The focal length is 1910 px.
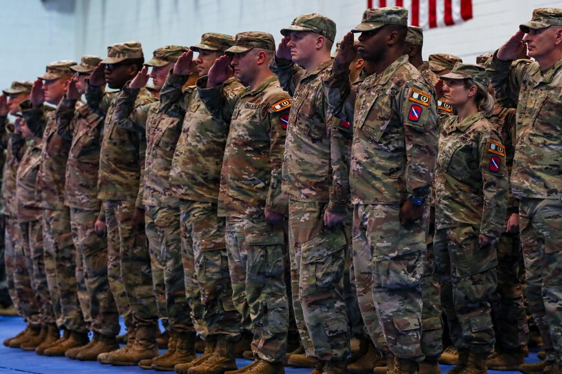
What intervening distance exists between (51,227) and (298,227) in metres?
4.51

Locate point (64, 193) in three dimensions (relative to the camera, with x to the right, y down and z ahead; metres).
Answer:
(-1.51, 0.04, 13.26)

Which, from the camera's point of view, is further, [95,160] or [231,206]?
[95,160]

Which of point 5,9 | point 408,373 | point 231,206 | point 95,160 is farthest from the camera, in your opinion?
point 5,9

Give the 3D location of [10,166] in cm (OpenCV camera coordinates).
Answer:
(-231, -18, 1628)

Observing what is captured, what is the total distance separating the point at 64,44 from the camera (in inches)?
1136

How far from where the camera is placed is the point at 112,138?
12211mm

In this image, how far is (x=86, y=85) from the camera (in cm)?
1276

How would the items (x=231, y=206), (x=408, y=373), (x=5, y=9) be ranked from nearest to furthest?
(x=408, y=373) < (x=231, y=206) < (x=5, y=9)

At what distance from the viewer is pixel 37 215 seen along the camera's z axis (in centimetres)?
1398

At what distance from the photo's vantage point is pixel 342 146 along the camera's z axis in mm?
9041

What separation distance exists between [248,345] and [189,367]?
1.84 meters

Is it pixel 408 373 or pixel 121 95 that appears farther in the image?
pixel 121 95

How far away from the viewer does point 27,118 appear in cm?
1417

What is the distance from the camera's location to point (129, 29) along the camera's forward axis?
26.6 meters

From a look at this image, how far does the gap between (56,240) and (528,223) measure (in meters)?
4.96

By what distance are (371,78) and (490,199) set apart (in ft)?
4.00

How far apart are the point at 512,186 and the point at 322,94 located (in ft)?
3.33

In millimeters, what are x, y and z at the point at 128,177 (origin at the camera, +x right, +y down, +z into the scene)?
(-969, -60, 12137)

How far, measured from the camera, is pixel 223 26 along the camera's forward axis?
23776 mm

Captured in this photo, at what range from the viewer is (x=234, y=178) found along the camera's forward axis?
10.1 metres

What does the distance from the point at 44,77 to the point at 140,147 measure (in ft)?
5.99

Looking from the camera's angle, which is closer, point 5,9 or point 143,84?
point 143,84
